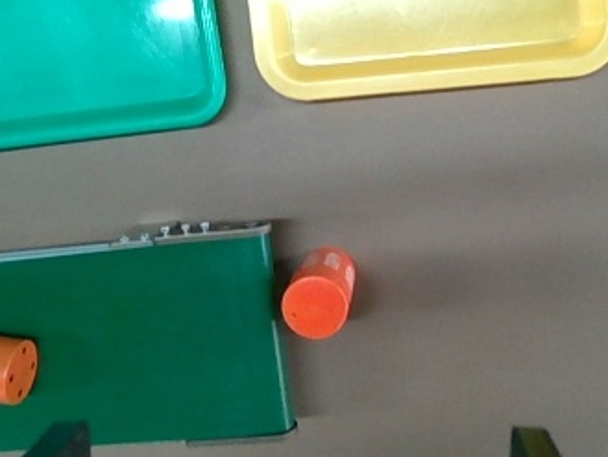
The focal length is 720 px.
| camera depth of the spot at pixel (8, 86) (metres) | 0.574 |
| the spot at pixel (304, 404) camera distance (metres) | 0.604 |
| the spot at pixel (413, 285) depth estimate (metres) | 0.569 |
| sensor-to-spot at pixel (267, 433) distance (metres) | 0.542 |
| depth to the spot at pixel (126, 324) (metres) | 0.533 |
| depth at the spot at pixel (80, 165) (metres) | 0.583 |
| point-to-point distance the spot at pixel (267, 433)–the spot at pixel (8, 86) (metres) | 0.337 |
